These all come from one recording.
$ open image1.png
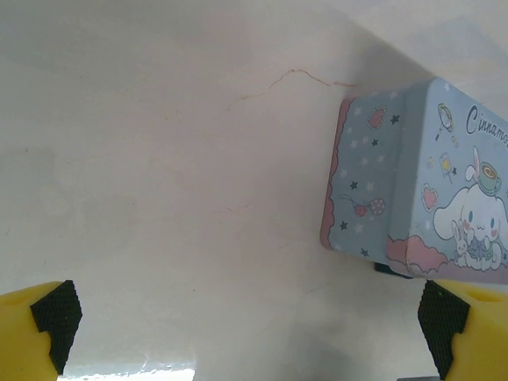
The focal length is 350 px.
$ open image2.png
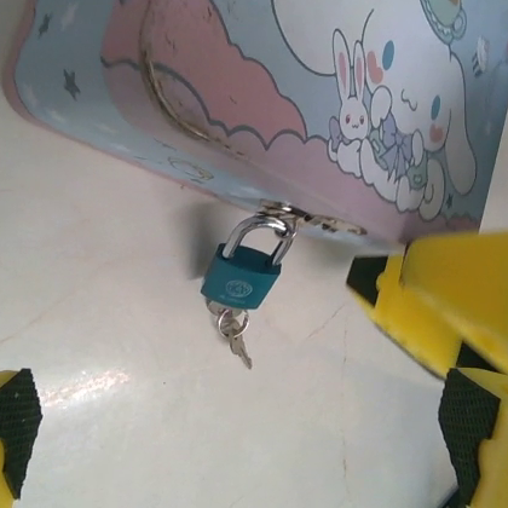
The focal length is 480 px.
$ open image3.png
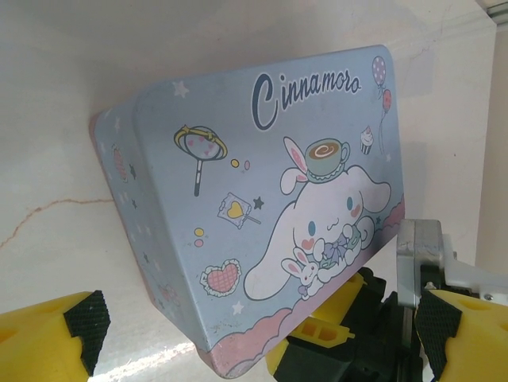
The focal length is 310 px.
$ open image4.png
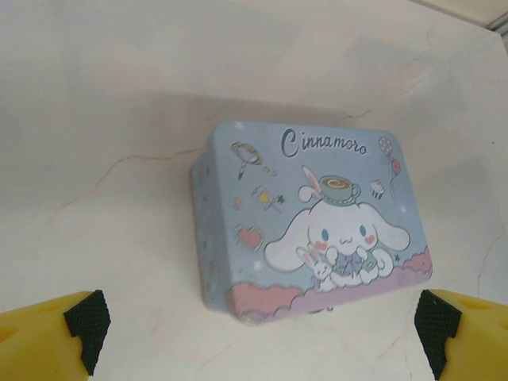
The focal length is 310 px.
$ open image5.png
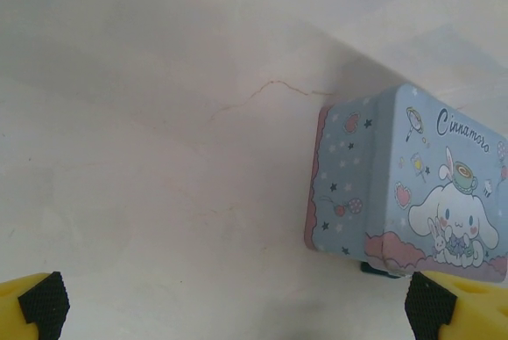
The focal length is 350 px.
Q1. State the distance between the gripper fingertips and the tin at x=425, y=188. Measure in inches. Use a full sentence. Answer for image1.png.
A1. Measured at the fingertips, my distance to the tin at x=425, y=188 is 6.5 inches.

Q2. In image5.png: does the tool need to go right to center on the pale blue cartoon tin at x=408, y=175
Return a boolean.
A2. true

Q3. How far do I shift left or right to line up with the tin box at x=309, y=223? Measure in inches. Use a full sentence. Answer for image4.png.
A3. Seen from the wrist camera, the tin box at x=309, y=223 is offset from the fingertips by 1.4 inches right.

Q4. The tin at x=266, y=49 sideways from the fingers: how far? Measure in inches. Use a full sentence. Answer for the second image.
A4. The lateral offset of the tin at x=266, y=49 from the gripper fingertips is 0.2 inches right.

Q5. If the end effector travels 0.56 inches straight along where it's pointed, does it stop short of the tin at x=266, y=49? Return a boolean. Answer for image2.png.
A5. true

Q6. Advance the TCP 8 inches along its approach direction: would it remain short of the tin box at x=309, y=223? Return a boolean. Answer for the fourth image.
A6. false

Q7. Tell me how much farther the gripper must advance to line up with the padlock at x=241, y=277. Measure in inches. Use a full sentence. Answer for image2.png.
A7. The forward distance from the fingertips along the tool axis to the padlock at x=241, y=277 is 2.9 inches.

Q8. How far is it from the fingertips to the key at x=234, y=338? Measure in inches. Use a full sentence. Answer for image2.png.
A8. The distance separating the key at x=234, y=338 from the fingertips is 4.6 inches.

